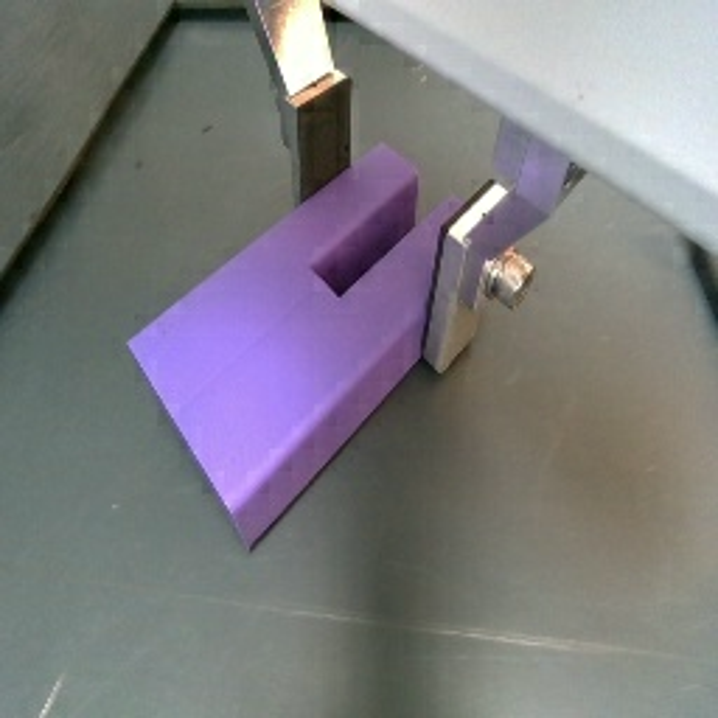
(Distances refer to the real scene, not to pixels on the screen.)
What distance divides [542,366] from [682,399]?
0.041 meters

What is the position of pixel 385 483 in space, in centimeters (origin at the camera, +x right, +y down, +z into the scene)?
(1.0, 2.5, 12.2)

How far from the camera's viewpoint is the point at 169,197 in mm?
187

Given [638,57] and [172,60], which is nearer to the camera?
[638,57]

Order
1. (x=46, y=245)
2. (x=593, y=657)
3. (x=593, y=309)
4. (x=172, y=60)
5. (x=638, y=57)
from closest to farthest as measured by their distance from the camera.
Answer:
(x=638, y=57)
(x=593, y=657)
(x=593, y=309)
(x=46, y=245)
(x=172, y=60)

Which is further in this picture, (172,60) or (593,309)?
(172,60)

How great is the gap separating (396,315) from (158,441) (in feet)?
0.254

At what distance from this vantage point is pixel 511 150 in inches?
4.02

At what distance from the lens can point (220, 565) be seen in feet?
0.373

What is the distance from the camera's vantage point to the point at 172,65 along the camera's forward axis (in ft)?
0.801

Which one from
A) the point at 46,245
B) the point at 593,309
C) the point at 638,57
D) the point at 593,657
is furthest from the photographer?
the point at 46,245

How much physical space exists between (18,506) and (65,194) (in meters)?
0.114

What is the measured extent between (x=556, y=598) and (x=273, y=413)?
0.079 meters

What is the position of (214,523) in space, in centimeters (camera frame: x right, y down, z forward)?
(-3.7, 3.3, 11.9)

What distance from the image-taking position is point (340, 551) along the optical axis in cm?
11.4

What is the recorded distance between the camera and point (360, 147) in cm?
19.9

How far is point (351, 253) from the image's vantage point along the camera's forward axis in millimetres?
157

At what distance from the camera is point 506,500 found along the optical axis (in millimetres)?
119

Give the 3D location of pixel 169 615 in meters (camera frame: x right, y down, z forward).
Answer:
(-0.045, 0.047, 0.108)

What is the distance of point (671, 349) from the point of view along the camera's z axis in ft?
0.459

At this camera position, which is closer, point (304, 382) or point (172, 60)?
point (304, 382)

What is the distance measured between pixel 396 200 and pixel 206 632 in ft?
0.401

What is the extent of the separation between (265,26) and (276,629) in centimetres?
12.9
